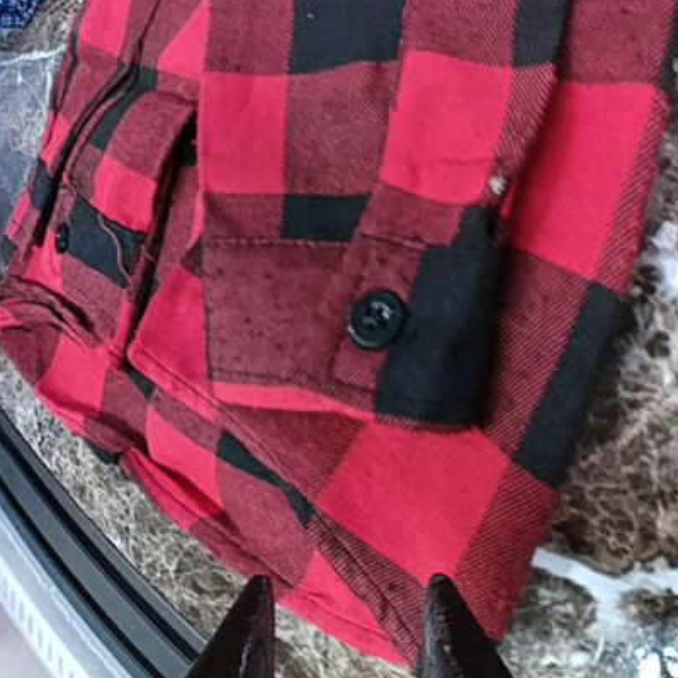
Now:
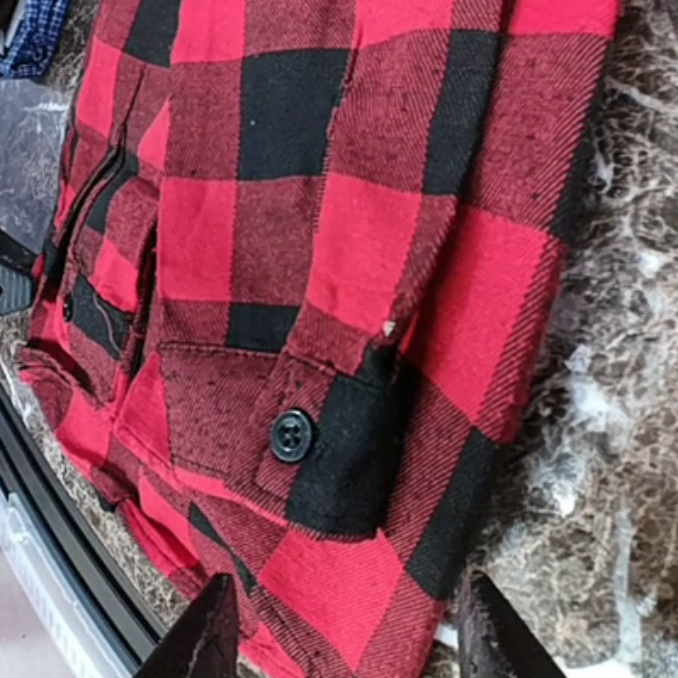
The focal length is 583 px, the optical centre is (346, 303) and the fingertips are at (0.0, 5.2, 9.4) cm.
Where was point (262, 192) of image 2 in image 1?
[319, 84]
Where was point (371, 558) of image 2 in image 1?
[458, 460]
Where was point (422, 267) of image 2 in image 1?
[527, 126]
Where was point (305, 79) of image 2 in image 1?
out of view
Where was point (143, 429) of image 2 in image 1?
[165, 352]
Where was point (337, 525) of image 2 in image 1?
[438, 410]
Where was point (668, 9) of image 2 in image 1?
out of view
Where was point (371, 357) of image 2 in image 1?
[478, 218]
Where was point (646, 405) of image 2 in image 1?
out of view
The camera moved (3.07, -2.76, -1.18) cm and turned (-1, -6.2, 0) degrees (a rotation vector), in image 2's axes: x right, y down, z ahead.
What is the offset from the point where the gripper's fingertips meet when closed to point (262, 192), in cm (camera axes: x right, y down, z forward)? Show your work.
Match in image 1: (319, 84)
Lens distortion: small
With the camera's turn undone = (319, 84) rotated by (1, 6.2, 0) degrees = (382, 72)
Parallax in x = 382 − 262 = 120 px
Pixels from centre = 382 − 346 = 36 px
Depth = (focal length × move right − pixels from centre × move ahead) / parallax = (583 × 3.07 − 36 × (-1.18)) / 120 = (1789.81 − (-42.48)) / 120 = 1832.29 / 120 = 15.3 cm
Right of the camera = (x − centre x) × depth / focal length = (262 − 346) × 15.3 / 583 = -2.2 cm
Down from the camera = (y − centre y) × depth / focal length = (192 − 303) × 15.3 / 583 = -2.9 cm
Offset = (right, down, depth) − fingertips = (-2.2, -2.9, 15.3) − (0.0, 5.2, 9.4) = (-2.2, -8.1, 5.9) cm
Between the fingers? no
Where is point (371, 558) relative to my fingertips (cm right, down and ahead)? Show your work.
Match in image 1: (458, 460)
Lens distortion: significant, but it mostly cancels in the depth
With the camera's turn undone = (458, 460) rotated by (1, 6.2, 0) degrees = (524, 453)
Parallax in x = 524 − 371 = 153 px
Pixels from centre = 524 − 346 = 178 px
Depth = (focal length × move right − pixels from centre × move ahead) / parallax = (583 × 3.07 − 178 × (-1.18)) / 153 = (1789.81 − (-210.04)) / 153 = 1999.85 / 153 = 13.1 cm
Right of the camera ≈ 0.6 cm
Down from the camera ≈ 6.1 cm
Offset = (right, down, depth) − fingertips = (0.6, 6.1, 13.1) − (0.0, 5.2, 9.4) = (0.6, 0.9, 3.7) cm
Between the fingers? no
